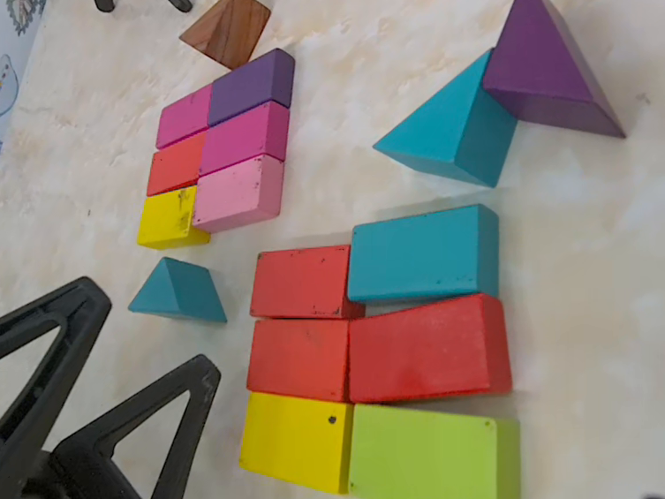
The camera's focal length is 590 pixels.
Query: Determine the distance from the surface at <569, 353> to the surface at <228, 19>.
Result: Best guess: 0.255 meters.
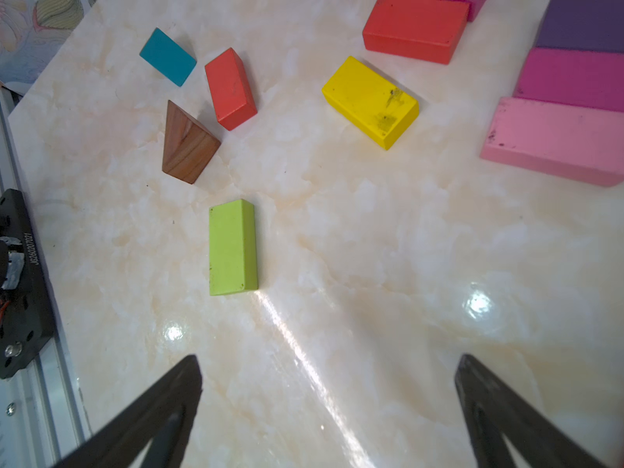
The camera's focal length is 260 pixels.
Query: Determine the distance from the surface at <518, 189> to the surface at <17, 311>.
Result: Best guess: 0.434 meters.
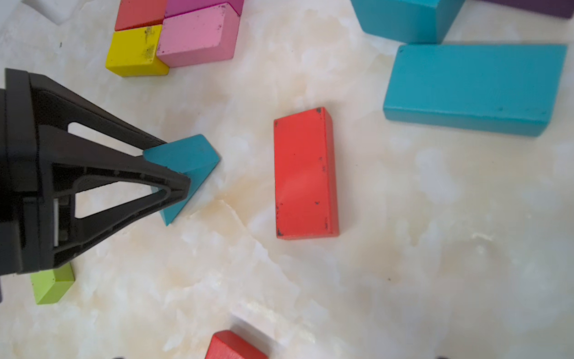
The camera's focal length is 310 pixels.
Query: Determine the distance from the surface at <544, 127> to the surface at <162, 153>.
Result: Best guess: 0.189 meters.
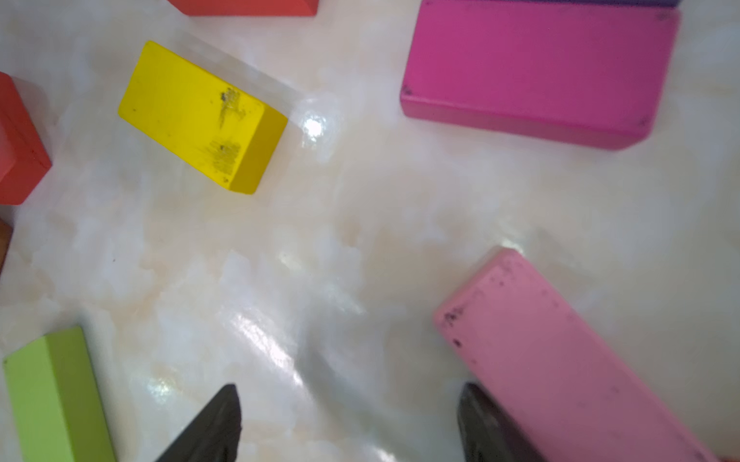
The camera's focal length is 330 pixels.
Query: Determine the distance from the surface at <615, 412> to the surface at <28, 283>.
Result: Best guess: 0.234 meters.
